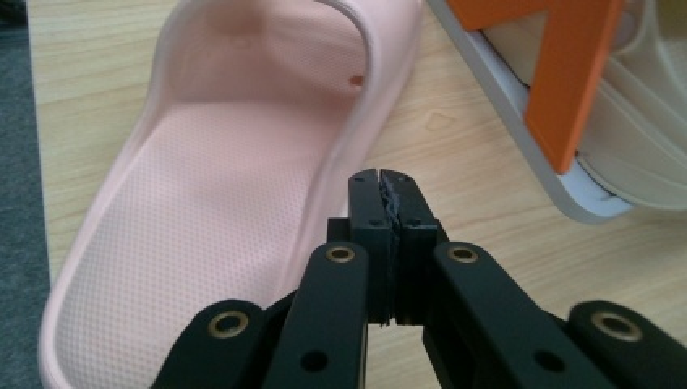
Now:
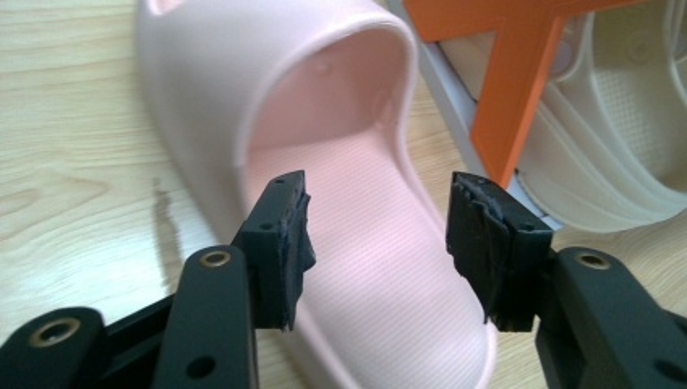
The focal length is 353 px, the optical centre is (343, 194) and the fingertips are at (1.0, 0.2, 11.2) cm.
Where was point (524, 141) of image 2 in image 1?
[586, 121]
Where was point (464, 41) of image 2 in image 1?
[510, 25]
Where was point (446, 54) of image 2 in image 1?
[491, 41]
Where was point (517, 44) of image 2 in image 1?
[573, 21]
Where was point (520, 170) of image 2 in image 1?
[581, 152]
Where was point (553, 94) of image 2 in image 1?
[614, 69]
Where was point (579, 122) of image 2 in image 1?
[647, 94]
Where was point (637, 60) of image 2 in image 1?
out of view
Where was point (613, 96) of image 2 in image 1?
[683, 64]
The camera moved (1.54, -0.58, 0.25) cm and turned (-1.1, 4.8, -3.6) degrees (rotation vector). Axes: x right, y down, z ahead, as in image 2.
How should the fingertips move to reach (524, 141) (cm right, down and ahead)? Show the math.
Same point in image 1: (586, 121)
Lens distortion: small, but the shift is too small to rely on once the turn is undone
Depth by eye ~ 19.7 cm
Right of the camera = (x - centre x) * depth / focal length = (524 - 343) * 19.7 / 353 = 10.1 cm
Down from the camera = (y - centre y) * depth / focal length = (141 - 194) * 19.7 / 353 = -3.0 cm
From the fingertips = (right, down, depth) - fingertips = (10.1, -3.0, 19.7) - (1.0, 0.2, 11.2) = (9.1, -3.2, 8.5) cm
Would the fingertips close on that exact spot? no
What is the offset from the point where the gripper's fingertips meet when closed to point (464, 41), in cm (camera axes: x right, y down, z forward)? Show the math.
Same point in image 1: (510, 25)
Lens distortion: small, but the shift is too small to rely on once the turn is undone
Depth by eye ~ 20.8 cm
Right of the camera = (x - centre x) * depth / focal length = (464 - 343) * 20.8 / 353 = 7.1 cm
Down from the camera = (y - centre y) * depth / focal length = (41 - 194) * 20.8 / 353 = -9.0 cm
From the fingertips = (right, down, depth) - fingertips = (7.1, -9.0, 20.8) - (1.0, 0.2, 11.2) = (6.1, -9.2, 9.6) cm
Would the fingertips close on that exact spot? no
